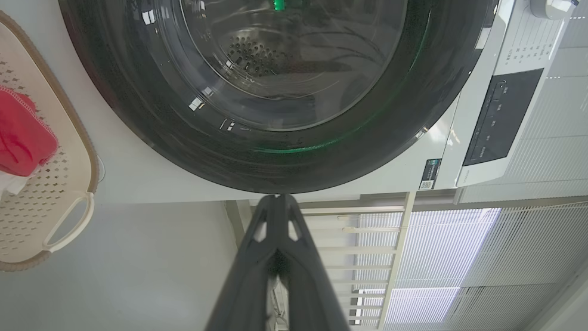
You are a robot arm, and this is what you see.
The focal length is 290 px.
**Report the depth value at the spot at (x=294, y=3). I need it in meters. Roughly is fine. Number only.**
0.35

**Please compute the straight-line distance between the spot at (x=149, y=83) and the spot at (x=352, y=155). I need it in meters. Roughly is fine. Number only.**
0.28

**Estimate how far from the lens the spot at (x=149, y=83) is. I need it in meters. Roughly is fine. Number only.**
0.34

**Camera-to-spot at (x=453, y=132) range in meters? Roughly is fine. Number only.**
0.43

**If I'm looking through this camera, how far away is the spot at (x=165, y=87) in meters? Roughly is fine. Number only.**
0.36

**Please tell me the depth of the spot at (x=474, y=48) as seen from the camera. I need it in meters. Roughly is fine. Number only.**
0.32

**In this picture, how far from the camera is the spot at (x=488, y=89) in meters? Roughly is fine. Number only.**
0.39

